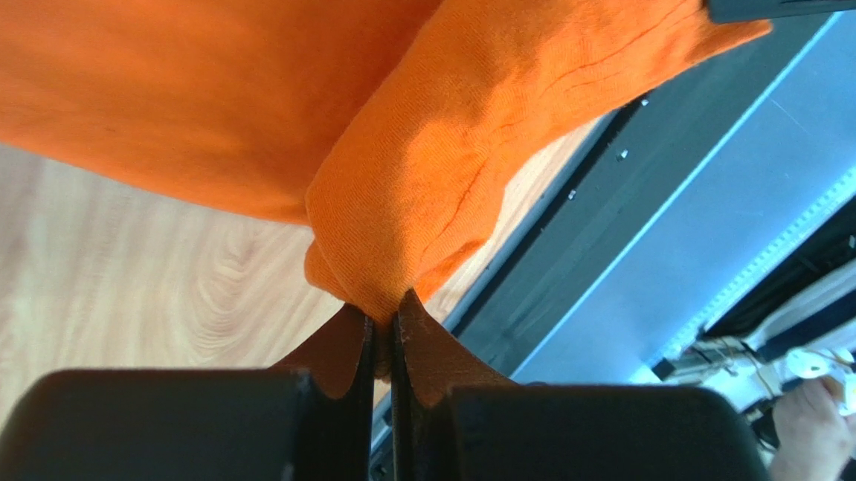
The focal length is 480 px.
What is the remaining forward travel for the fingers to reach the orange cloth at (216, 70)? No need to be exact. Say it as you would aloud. Six centimetres
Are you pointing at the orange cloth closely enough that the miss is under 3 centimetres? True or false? False
